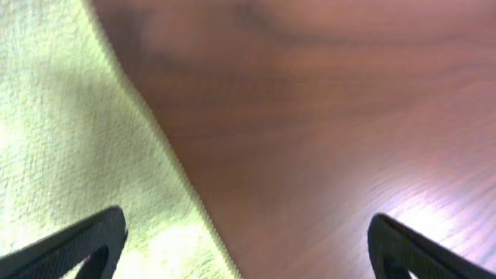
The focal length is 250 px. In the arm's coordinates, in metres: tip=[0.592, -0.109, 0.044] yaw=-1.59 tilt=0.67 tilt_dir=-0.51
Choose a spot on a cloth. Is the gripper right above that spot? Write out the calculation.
Cloth: at (88, 160)
Spot straight below the gripper: (216, 214)
Gap right in the picture ≈ -0.063 m
Gap up in the picture ≈ 0.027 m
Picture right, in the arm's axes = (cos(yaw), sin(yaw)) = (cos(-1.59), sin(-1.59)) = (-0.019, -1.000)
Picture up, in the arm's axes = (-sin(yaw), cos(yaw)) = (1.000, -0.019)
Move = gap right * picture right + gap up * picture up = -0.063 * (-0.019, -1.000) + 0.027 * (1.000, -0.019) = (0.028, 0.062) m
New position = tip + move = (0.592, -0.109) + (0.028, 0.062) = (0.620, -0.047) m
Distance to move = sqrt(0.028^2 + 0.062^2) = 0.068 m
Lined up (within 0.02 m)? 0.068 >= 0.02, so no
